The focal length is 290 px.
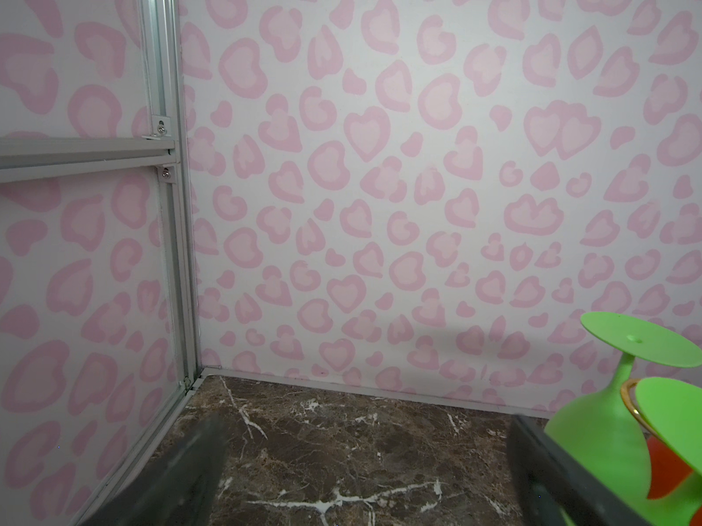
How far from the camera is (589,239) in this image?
503 mm

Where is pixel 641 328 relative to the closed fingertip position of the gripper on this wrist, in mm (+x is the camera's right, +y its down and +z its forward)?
(245, 1, 147)

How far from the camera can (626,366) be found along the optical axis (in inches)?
9.24

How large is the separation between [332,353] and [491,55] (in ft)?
1.811

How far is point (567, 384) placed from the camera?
0.600 meters

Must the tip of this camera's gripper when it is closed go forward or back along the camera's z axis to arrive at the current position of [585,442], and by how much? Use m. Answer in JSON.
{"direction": "forward", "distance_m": 0.150}

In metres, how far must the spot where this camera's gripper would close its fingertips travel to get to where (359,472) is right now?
0.433

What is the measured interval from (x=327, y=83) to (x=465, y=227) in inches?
12.28

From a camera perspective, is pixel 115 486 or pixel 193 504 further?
pixel 115 486

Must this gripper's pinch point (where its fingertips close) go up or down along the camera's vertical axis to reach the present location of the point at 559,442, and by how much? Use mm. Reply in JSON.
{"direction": "down", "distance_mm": 103}

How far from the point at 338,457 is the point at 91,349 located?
37.5 centimetres

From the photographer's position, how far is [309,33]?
0.427 m

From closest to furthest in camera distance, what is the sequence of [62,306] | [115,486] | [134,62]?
[62,306], [134,62], [115,486]

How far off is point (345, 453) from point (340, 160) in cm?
44.3

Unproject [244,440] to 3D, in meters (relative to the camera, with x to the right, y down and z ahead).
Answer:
(-0.169, 0.264, 0.476)

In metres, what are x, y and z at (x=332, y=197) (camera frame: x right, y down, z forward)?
(-0.031, -0.104, 0.503)

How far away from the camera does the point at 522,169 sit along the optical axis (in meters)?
0.473

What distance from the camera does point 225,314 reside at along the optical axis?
0.588 metres

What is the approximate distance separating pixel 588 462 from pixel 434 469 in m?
0.281

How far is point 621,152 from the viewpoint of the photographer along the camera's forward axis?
0.457 m

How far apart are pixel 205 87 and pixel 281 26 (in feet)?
0.465

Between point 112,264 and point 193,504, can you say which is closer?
point 193,504

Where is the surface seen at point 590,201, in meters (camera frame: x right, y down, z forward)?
(0.406, -0.098, 0.482)

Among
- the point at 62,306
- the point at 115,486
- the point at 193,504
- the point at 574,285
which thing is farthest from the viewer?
the point at 574,285

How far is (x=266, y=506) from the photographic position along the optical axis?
398 millimetres

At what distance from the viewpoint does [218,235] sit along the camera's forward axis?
53.3 cm

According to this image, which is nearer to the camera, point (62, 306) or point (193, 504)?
point (193, 504)
